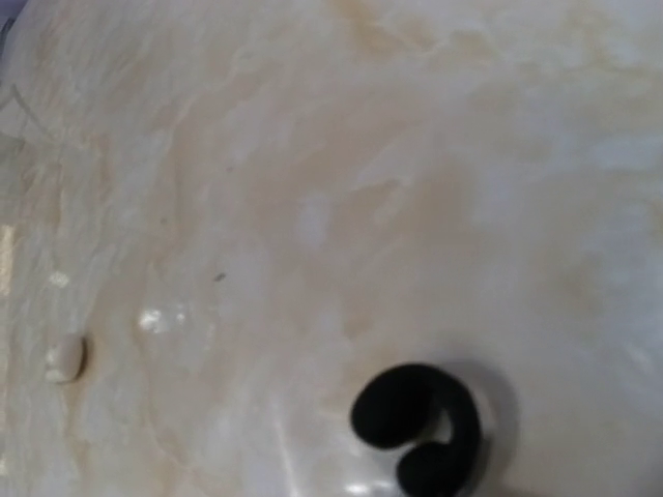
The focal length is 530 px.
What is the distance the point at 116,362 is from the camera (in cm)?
18.5

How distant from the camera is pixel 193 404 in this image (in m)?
0.152

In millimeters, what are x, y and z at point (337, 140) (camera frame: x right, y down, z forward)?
(3, -30, 144)

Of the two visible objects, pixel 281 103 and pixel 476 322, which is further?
pixel 281 103

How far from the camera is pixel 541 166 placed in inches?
4.10

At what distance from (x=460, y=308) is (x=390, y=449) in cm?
3.3

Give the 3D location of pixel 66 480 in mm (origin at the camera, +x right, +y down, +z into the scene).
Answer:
(-104, 93, 188)

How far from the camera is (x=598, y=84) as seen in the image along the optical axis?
100mm

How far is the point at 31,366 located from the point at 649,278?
259mm

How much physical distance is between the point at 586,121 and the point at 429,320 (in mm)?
53

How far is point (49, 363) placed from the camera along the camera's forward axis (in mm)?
204

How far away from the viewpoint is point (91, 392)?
0.630ft

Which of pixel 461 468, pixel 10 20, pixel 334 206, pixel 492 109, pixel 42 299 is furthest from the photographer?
pixel 10 20

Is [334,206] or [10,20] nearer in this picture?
[334,206]

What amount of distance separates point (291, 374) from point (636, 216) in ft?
0.284

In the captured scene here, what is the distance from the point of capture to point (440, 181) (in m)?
0.119

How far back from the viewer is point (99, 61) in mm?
295

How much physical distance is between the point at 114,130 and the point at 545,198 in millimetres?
212

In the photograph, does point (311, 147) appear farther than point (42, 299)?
No

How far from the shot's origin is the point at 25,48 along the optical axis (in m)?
0.475

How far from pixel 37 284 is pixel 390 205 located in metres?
0.215

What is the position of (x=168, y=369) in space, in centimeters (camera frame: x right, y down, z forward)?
(-5.1, 3.9, 16.4)

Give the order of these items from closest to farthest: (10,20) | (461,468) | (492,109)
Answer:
(461,468) → (492,109) → (10,20)
